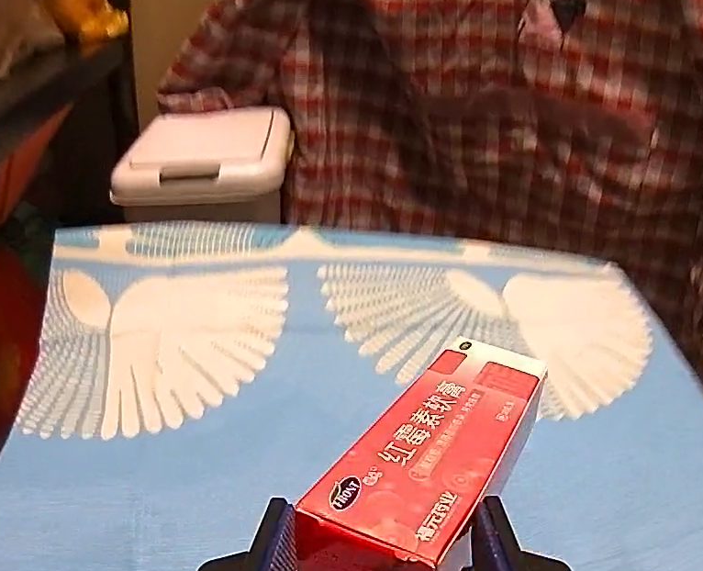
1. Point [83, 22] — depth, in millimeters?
618 millimeters.
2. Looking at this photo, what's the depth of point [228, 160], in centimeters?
59.6 centimeters.
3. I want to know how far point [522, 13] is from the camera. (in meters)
0.611 meters.
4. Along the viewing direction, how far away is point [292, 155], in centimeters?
73.9 centimeters.
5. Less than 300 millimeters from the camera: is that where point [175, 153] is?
No.
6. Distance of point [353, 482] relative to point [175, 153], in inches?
22.3 inches.
